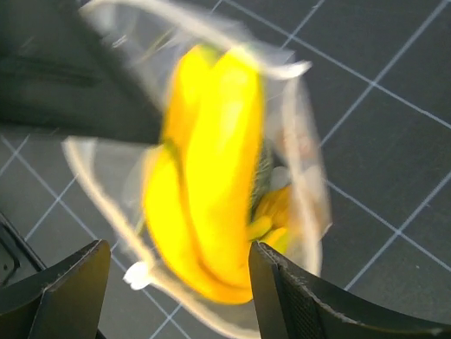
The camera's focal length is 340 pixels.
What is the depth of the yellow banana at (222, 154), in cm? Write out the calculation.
Real size ≈ 11.2 cm
Edges: (213, 272), (230, 50)
Apparent size = √((230 − 213)² + (272 − 50)²) = 223 px
Distance from the camera = focal length × real size ÷ apparent size = 340 × 11.2 ÷ 223 = 17.1 cm
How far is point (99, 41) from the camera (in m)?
0.123
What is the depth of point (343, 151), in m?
0.341
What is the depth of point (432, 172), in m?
0.314
